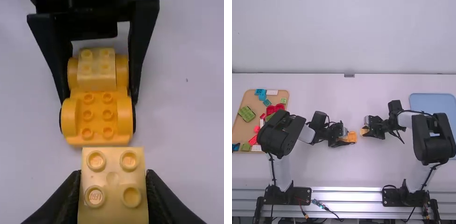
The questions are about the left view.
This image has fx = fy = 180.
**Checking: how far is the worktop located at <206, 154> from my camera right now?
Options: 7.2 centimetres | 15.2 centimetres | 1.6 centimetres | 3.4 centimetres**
15.2 centimetres

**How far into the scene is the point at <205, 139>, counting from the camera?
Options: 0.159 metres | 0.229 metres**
0.159 metres

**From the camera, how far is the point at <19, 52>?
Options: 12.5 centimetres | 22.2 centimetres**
22.2 centimetres

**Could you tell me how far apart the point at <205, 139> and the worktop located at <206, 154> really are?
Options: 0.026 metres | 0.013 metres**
0.013 metres

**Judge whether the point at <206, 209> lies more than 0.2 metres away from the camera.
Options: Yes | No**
No

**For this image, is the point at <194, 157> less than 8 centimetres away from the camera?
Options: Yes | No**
No

